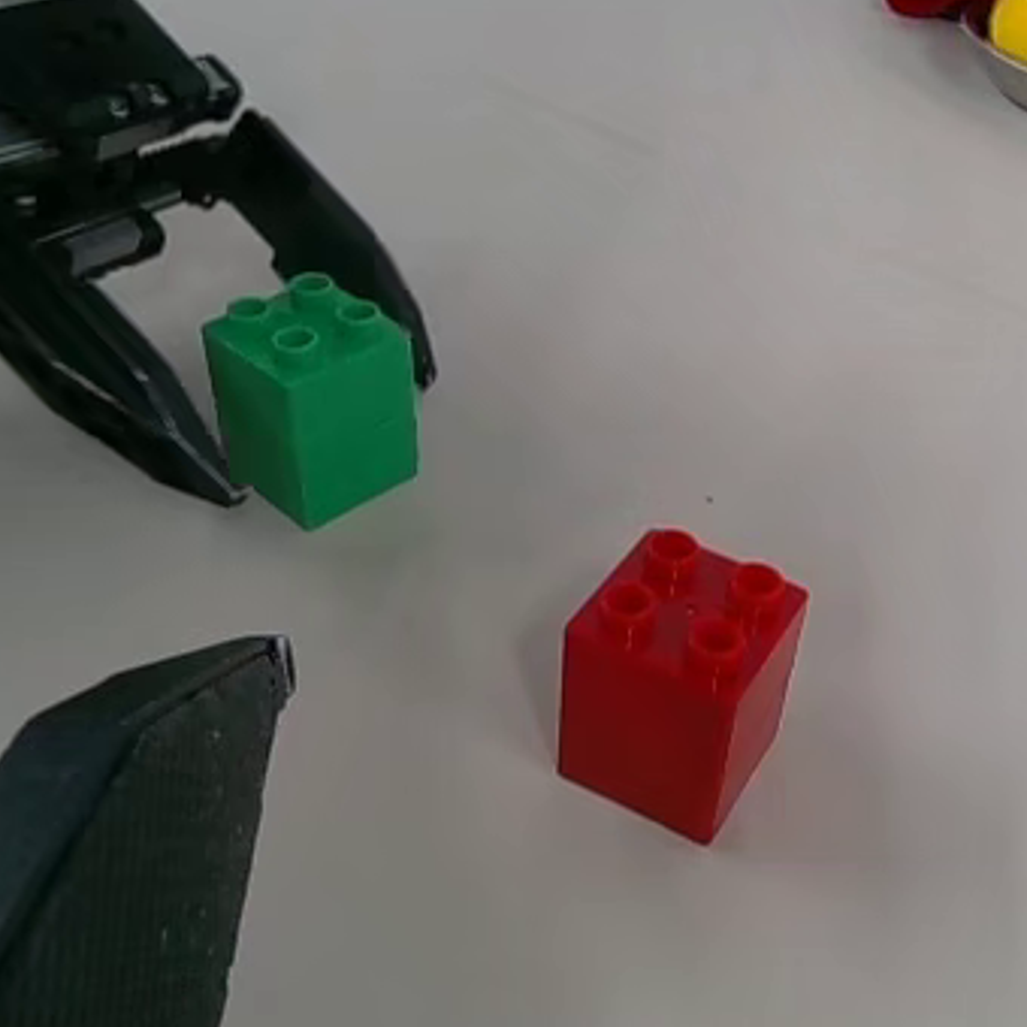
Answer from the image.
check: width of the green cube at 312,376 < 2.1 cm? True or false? false
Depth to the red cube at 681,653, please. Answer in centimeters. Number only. 19.0
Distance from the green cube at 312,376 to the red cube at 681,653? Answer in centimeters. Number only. 10.0
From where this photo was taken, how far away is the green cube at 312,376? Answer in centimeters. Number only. 23.6
